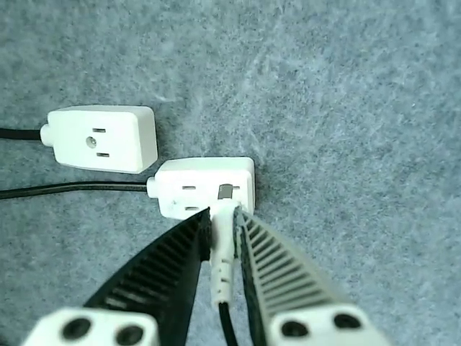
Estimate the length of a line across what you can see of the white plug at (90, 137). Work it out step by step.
True size: about 5.9 cm
Edges: (40, 136), (155, 140)
Apparent size = sqrt((155 - 40)^2 + (140 - 136)^2) = 115 px
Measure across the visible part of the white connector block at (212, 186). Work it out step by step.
True size: about 5.7 cm
Edges: (148, 190), (254, 185)
Apparent size = sqrt((254 - 148)^2 + (190 - 185)^2) = 106 px
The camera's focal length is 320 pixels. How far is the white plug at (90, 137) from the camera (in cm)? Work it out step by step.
Distance from the camera = focal length * true size / apparent size = 320 * 5.9 / 115 = 16.4 cm
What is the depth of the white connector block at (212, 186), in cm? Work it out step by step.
Distance from the camera = focal length * true size / apparent size = 320 * 5.7 / 106 = 17.2 cm
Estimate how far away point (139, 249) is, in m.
0.203
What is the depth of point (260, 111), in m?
0.166
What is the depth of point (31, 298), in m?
0.226
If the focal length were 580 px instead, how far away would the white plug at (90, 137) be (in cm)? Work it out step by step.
Distance from the camera = focal length * true size / apparent size = 580 * 5.9 / 115 = 29.8 cm
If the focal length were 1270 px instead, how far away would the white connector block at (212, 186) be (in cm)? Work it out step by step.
Distance from the camera = focal length * true size / apparent size = 1270 * 5.7 / 106 = 68.3 cm
